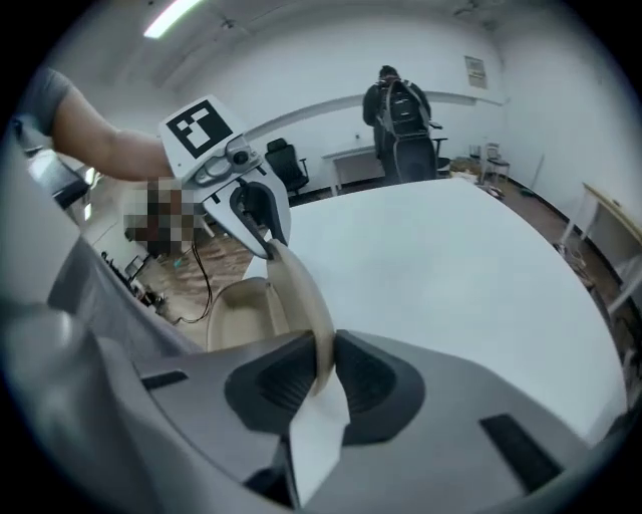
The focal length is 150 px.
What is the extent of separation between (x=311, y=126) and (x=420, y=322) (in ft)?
8.92

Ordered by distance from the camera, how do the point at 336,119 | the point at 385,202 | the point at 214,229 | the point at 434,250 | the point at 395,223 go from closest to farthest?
the point at 434,250 → the point at 395,223 → the point at 385,202 → the point at 336,119 → the point at 214,229

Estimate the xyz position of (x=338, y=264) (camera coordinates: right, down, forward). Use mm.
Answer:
(20, 17, 244)

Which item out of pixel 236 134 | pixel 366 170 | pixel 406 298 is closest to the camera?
pixel 236 134

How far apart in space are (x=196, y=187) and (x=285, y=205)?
0.10 meters

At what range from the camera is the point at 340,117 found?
5.925 ft

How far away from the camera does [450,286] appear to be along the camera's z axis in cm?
16.4

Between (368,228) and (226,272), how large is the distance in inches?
73.22

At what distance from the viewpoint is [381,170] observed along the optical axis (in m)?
2.36

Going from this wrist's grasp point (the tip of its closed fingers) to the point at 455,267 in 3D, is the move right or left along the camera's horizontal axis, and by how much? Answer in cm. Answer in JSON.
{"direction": "right", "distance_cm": 19.5}

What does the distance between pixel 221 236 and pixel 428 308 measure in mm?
3153

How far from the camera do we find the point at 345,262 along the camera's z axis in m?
0.24

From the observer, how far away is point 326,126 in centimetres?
191.1

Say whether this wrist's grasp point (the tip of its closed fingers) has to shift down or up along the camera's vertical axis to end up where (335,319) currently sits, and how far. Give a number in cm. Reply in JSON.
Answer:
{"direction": "down", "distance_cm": 2.7}

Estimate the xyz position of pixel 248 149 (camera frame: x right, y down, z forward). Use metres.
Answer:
(-0.081, -0.109, 0.128)

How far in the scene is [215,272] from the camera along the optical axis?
1673 mm

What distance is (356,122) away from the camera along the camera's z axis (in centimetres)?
184.3

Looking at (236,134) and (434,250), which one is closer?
(236,134)

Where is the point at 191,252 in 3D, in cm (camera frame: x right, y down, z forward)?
(-265.8, -3.7, 238.8)

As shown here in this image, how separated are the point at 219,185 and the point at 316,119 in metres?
2.59

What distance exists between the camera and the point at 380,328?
0.16 metres

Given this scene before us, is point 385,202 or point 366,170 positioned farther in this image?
point 366,170

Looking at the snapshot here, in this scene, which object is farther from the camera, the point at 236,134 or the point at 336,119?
the point at 336,119

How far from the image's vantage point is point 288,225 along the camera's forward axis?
183 millimetres

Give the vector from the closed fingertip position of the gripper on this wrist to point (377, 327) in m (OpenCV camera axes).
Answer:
(0.065, 0.030, 0.051)

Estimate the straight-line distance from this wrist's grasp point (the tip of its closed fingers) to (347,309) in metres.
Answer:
0.09

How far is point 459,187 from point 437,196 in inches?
4.13
